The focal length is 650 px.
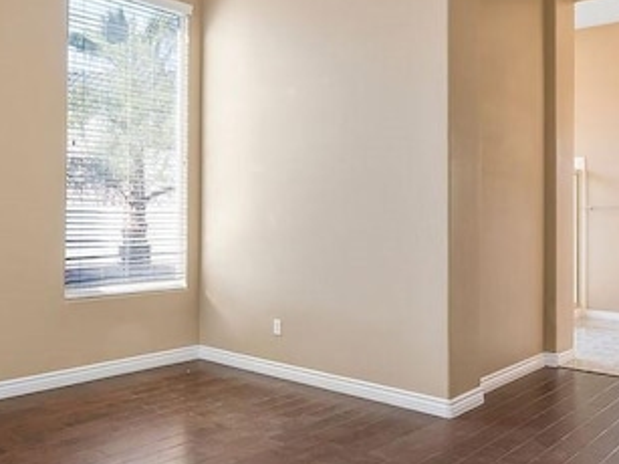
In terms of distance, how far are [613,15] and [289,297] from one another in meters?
5.66

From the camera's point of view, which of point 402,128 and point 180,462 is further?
point 402,128

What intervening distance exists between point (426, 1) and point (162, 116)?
2.15m

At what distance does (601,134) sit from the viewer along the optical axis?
28.1 feet

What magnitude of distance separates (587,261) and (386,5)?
540 cm

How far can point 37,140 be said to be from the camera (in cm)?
416

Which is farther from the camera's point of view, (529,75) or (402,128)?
(529,75)

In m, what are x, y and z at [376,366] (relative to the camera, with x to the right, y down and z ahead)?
(0.41, 0.89, 4.43)

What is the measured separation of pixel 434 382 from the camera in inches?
164

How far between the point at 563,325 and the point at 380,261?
2.16 m

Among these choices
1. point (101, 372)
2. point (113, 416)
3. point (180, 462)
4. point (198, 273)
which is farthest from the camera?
point (198, 273)

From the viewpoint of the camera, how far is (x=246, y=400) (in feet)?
14.0

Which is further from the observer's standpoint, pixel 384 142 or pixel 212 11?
pixel 212 11

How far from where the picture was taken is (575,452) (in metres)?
3.60

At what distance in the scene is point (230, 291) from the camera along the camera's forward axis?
17.2 feet

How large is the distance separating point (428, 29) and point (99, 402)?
10.3 feet

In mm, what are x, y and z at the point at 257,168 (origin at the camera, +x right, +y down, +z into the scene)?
(-423, -493, 5052)

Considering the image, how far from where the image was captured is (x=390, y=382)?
4.36m

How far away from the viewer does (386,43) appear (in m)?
4.37

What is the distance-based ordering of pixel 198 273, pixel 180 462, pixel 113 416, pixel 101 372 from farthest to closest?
pixel 198 273, pixel 101 372, pixel 113 416, pixel 180 462

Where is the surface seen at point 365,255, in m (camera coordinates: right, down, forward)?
(0.36, 0.16, 4.49)

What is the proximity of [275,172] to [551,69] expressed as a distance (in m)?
2.49

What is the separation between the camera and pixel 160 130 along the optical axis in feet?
16.7
